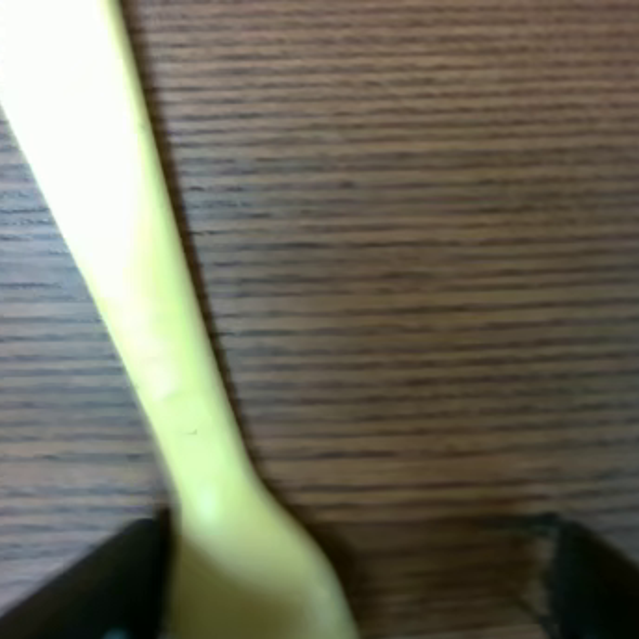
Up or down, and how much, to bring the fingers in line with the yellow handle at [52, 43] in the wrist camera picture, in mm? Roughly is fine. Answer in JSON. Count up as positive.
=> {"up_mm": 72}
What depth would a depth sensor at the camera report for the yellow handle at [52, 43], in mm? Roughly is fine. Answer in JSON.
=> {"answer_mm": 90}
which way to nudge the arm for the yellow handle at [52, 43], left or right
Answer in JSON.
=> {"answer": "left"}
